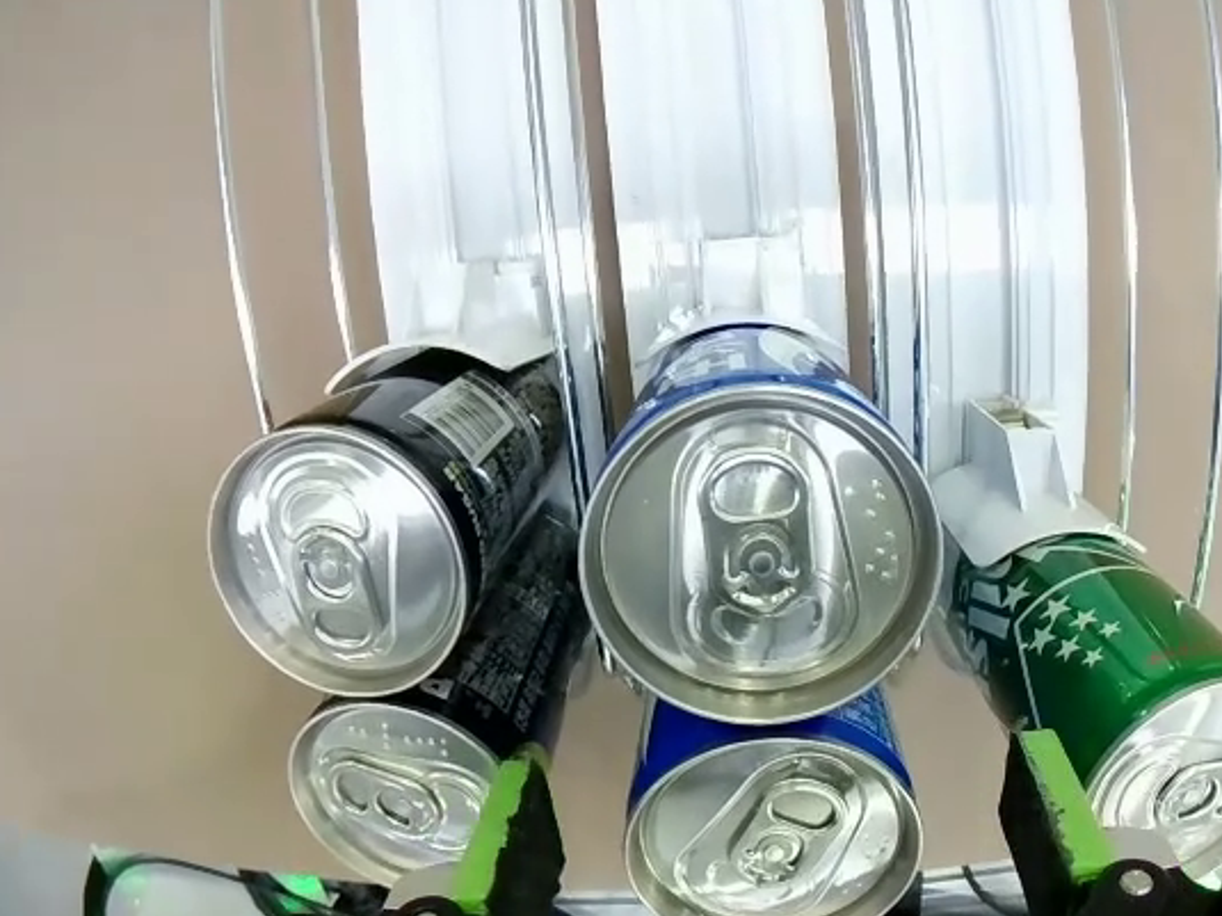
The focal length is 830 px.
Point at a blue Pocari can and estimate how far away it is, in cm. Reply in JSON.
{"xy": [770, 834], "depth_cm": 13.2}
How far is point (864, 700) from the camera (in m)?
0.141
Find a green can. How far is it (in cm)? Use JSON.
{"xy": [1086, 647], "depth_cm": 14.8}
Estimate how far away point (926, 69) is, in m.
0.205
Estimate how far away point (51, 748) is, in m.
0.311
